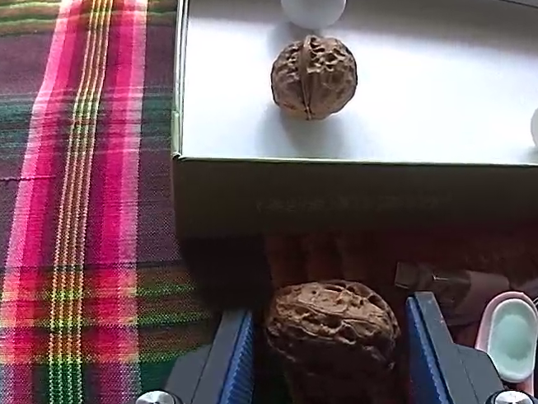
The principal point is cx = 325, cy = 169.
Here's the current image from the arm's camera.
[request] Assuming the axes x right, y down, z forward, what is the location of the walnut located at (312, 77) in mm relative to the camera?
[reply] [-5, -31, 155]
